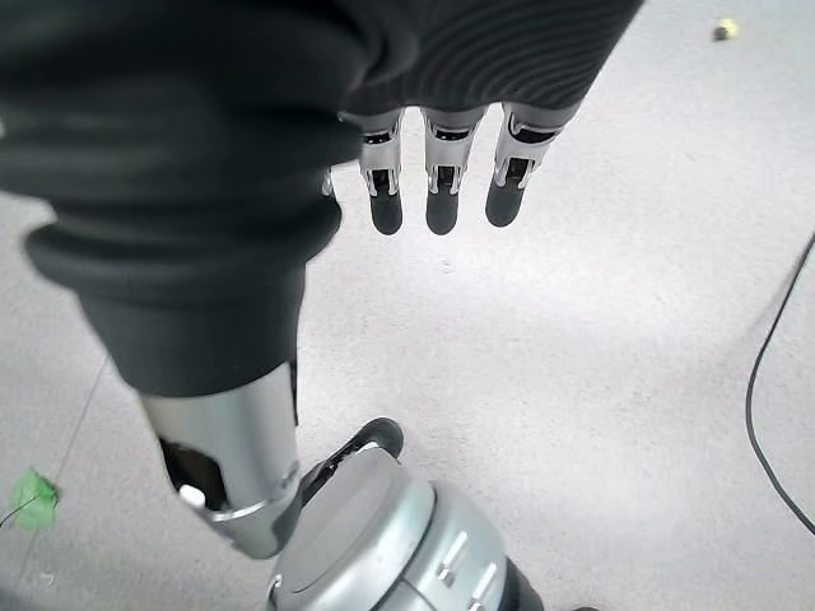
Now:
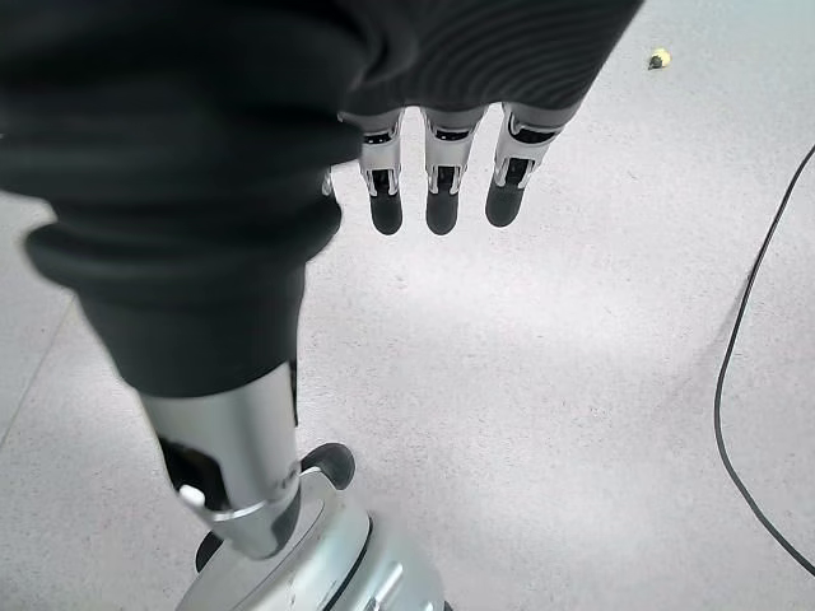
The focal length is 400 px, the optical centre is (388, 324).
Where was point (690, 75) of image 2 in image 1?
[754, 48]
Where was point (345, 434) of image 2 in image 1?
[394, 411]
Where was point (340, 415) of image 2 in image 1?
[390, 393]
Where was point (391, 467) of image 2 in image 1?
[438, 443]
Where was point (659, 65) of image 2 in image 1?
[724, 37]
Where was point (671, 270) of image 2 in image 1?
[725, 256]
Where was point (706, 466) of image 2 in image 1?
[747, 452]
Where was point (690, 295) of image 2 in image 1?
[743, 282]
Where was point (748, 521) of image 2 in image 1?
[785, 505]
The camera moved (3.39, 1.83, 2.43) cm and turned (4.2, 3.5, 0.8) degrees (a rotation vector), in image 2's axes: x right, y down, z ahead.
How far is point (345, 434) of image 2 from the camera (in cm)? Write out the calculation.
Match in image 1: (394, 411)
Lens distortion: small
With the camera's turn undone = (394, 411) rotated by (-4.2, -3.5, -0.8) degrees = (371, 442)
Disparity in x = 371 − 345 = 26 px
Pixels from centre = 371 − 388 = -17 px
Depth = (focal length × move right − pixels from centre × move ahead) / disparity = (400 × 3.39 − (-17) × 2.43) / 26 = (1356 − (-41.31)) / 26 = 1397.31 / 26 = 53.7 cm
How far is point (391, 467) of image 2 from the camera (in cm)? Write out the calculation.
Match in image 1: (438, 443)
Lens distortion: small
With the camera's turn undone = (438, 443) rotated by (-4.2, -3.5, -0.8) degrees = (416, 474)
Disparity in x = 416 − 391 = 25 px
Pixels from centre = 416 − 388 = 28 px
Depth = (focal length × move right − pixels from centre × move ahead) / disparity = (400 × 3.39 − 28 × 2.43) / 25 = (1356 − 68.04) / 25 = 1287.96 / 25 = 51.5 cm
